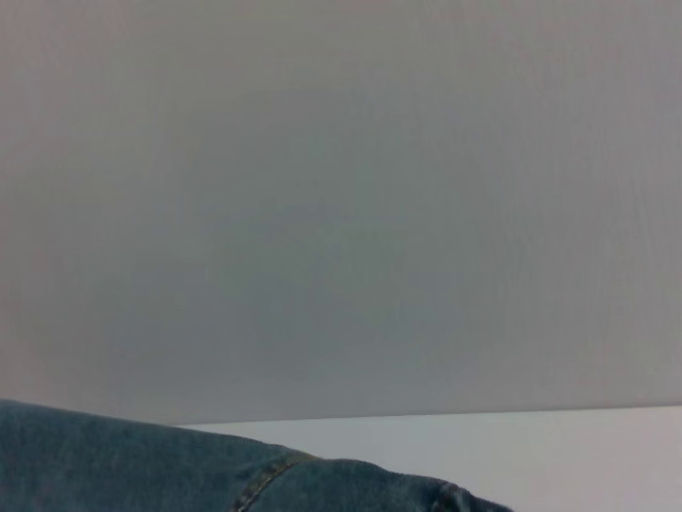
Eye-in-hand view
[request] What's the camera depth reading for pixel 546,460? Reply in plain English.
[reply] 35.2 cm, roughly.
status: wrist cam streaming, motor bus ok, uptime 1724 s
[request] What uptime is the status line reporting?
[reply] 1724 s
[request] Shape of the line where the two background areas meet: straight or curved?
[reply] straight
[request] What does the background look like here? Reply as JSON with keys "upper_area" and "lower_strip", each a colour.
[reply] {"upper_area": "grey", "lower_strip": "white"}
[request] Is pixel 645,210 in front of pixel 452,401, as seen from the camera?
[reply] yes
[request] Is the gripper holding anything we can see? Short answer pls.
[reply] no, nothing visibly held
